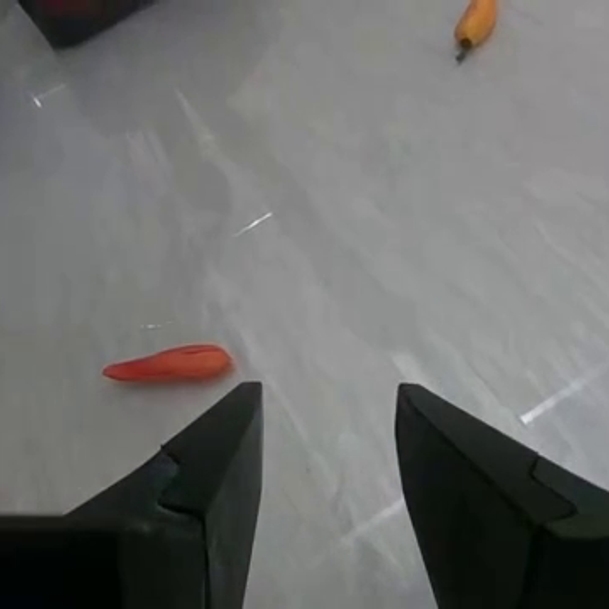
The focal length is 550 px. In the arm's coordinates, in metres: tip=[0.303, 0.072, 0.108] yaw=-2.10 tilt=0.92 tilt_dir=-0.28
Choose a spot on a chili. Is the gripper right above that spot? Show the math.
Chili: at (170, 362)
Going straight down, the gripper lands at: (404, 501)
Gap right in the picture ≈ -0.096 m
Gap up in the picture ≈ 0.061 m
Picture right, in the arm's axes = (cos(yaw), sin(yaw)) = (cos(-2.10), sin(-2.10)) = (-0.505, -0.863)
Picture up, in the arm's axes = (-sin(yaw), cos(yaw)) = (0.863, -0.505)
Move = gap right × picture right + gap up × picture up = -0.096 × (-0.505, -0.863) + 0.061 × (0.863, -0.505) = (0.101, 0.052) m
New position = tip + move = (0.303, 0.072) + (0.101, 0.052) = (0.404, 0.124) m
Length of the move = √(0.101² + 0.052²) = 0.114 m
Lined up (within 0.02 m)? 0.114 ≥ 0.02, so no
